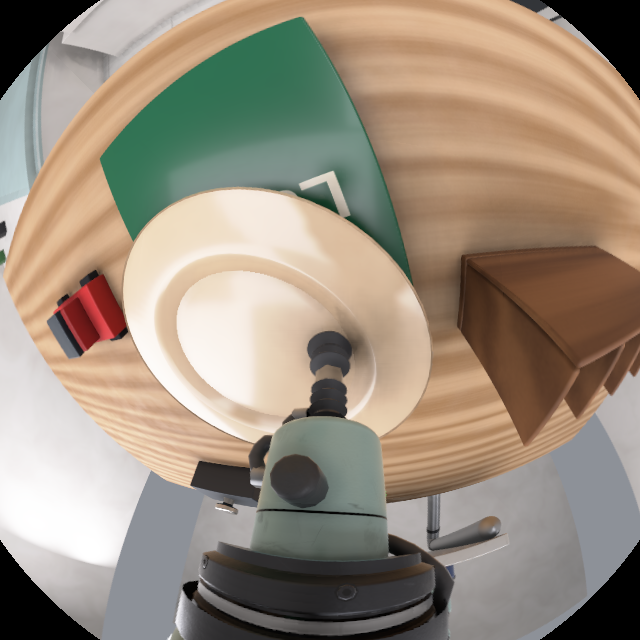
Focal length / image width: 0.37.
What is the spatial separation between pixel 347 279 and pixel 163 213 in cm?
8.7

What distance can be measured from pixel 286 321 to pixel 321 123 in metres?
0.102

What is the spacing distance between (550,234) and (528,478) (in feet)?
12.044

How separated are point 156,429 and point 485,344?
1.569 feet

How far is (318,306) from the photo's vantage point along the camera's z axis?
11.1 cm

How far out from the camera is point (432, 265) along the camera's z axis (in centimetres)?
14.1

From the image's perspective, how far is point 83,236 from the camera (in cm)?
13.5

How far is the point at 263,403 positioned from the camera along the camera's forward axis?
0.166 m

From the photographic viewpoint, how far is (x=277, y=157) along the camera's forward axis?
94mm

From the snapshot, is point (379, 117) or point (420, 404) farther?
point (420, 404)

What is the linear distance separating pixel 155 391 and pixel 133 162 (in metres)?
0.268

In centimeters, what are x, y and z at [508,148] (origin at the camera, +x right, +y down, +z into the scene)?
(12.5, -11.3, 8.8)

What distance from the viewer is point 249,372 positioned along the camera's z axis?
0.148m

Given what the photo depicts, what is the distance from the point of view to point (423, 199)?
11.9cm

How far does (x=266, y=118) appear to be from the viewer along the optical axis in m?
0.083

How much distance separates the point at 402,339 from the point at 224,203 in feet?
0.308

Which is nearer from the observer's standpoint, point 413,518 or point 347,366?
point 347,366

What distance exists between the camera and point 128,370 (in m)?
0.230

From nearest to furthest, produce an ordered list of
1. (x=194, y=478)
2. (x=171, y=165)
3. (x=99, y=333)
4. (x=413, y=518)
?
(x=171, y=165) < (x=99, y=333) < (x=194, y=478) < (x=413, y=518)

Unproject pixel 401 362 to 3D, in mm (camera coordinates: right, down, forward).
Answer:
(40, 21, 108)

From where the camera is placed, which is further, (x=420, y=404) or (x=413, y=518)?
(x=413, y=518)

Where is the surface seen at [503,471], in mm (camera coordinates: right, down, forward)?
(481, 397, 386)

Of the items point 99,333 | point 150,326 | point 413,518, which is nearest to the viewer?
point 150,326
